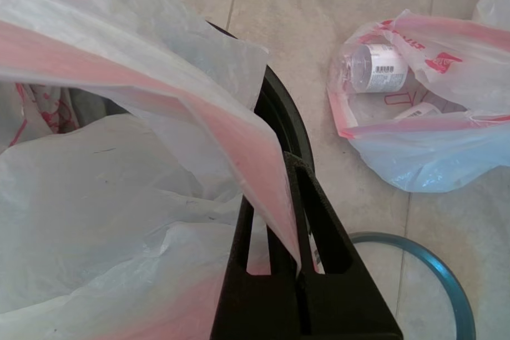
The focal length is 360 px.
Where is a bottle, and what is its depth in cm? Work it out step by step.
Location: (378, 67)
Edge pixels: (348, 68), (408, 67)
Size in the image = √((408 - 348)² + (68 - 67)²) = 60 px
Actual size ≈ 7.4 cm
Depth = focal length × actual size / size in the image = 360 × 7.4 / 60 = 44.4 cm
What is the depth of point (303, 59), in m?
0.519
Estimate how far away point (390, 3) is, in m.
0.524
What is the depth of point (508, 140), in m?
0.315
